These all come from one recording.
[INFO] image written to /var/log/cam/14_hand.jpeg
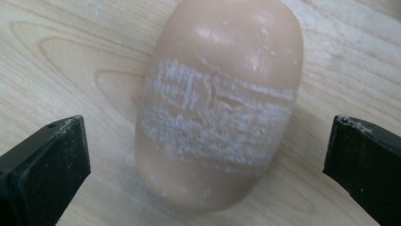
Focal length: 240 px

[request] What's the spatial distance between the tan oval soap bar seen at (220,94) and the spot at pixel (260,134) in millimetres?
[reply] That's roughly 19 mm.
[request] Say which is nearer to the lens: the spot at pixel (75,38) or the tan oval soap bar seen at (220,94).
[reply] That would be the tan oval soap bar seen at (220,94).
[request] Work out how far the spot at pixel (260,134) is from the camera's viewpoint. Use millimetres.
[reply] I'd say 78 mm.
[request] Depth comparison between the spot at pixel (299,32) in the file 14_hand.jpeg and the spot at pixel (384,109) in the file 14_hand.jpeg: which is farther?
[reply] I think the spot at pixel (384,109) in the file 14_hand.jpeg.
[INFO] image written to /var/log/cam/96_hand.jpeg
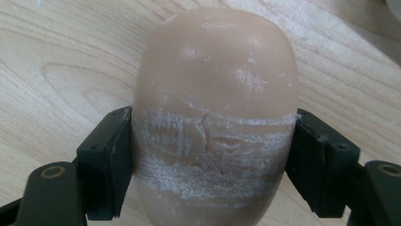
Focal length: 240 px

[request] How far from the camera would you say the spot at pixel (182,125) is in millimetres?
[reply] Depth: 73 mm.
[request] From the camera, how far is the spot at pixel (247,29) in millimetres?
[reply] Estimated at 71 mm.
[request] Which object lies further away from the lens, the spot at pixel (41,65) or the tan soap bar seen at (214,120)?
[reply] I think the spot at pixel (41,65).
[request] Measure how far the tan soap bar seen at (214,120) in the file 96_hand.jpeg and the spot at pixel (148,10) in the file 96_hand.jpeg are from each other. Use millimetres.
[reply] roughly 59 mm
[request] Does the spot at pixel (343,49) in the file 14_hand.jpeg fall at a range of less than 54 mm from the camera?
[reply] No
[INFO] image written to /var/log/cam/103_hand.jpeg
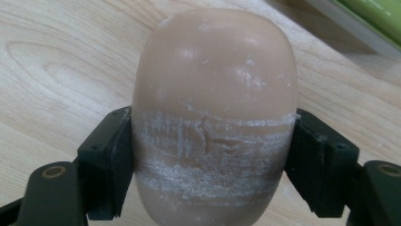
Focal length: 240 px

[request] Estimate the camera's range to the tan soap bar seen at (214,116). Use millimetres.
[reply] Approximately 71 mm.
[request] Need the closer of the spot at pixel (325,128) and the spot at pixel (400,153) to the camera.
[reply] Going with the spot at pixel (325,128).
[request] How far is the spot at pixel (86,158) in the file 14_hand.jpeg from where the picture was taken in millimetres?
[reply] I'd estimate 83 mm.
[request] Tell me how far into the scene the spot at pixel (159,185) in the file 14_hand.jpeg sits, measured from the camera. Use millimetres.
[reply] Around 85 mm.
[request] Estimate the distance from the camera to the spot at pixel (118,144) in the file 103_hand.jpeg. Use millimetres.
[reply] About 71 mm.
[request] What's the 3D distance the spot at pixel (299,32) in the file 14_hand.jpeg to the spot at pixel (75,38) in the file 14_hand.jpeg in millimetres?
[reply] They're about 95 mm apart.
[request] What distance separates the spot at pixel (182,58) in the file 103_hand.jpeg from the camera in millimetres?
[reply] Approximately 69 mm.
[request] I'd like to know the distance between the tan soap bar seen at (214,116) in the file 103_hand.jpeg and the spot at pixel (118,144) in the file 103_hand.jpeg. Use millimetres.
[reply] Roughly 30 mm in a straight line.
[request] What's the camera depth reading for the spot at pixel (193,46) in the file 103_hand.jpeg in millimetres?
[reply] It's roughly 68 mm from the lens.
